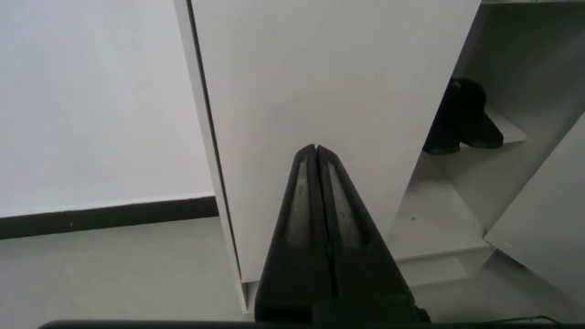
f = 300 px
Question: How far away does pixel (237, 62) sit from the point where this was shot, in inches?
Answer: Approximately 9.0 in

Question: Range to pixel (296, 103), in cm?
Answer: Approximately 26.7 cm

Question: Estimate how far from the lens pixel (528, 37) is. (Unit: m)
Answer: Approximately 0.467 m

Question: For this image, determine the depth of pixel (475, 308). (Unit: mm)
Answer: Approximately 630 mm

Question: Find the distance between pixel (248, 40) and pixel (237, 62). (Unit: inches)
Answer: Approximately 0.7 in

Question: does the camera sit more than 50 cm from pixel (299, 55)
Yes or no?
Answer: No

